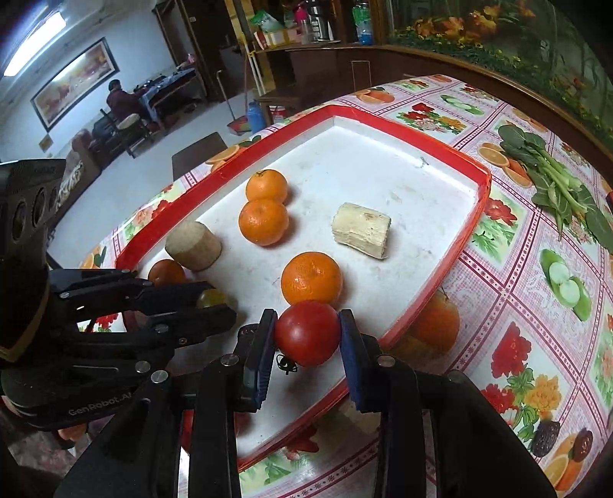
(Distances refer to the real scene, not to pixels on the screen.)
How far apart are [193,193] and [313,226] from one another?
120 millimetres

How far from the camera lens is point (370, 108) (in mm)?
283

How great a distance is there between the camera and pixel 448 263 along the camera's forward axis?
0.118 metres

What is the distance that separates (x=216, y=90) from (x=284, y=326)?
12.589 ft

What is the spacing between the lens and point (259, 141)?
22.0 centimetres

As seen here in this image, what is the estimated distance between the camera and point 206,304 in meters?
0.137

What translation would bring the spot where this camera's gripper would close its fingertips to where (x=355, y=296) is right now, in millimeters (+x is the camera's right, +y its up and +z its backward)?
(31, 10, -17)

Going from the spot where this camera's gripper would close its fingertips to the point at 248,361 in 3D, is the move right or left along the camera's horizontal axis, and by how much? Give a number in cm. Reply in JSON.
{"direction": "left", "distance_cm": 2.2}

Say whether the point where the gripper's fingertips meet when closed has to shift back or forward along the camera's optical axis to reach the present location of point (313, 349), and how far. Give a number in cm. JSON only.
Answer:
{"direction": "back", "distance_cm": 3.2}

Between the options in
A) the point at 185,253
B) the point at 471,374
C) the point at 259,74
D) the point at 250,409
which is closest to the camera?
the point at 250,409

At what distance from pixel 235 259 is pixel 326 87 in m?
1.435

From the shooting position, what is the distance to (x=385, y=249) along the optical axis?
0.525ft

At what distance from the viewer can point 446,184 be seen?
0.184 m

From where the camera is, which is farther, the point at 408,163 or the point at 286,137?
the point at 286,137

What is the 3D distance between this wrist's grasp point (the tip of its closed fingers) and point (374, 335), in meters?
0.042

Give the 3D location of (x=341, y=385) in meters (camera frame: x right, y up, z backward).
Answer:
(0.018, -0.063, -0.101)

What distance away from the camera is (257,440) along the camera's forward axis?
10.6 cm

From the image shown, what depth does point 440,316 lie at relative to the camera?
5.08 inches

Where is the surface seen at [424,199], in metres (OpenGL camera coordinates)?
(0.102, 0.048, -0.178)

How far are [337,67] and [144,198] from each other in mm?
1882

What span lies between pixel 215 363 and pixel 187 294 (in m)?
0.080

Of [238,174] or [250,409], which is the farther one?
[238,174]

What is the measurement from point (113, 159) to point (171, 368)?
4326mm

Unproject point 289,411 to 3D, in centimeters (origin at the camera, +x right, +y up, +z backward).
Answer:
(-0.9, -9.0, -11.4)

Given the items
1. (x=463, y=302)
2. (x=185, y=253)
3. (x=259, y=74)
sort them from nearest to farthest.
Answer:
(x=463, y=302)
(x=185, y=253)
(x=259, y=74)

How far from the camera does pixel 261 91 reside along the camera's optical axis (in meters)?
1.643

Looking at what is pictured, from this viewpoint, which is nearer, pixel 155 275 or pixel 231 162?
pixel 155 275
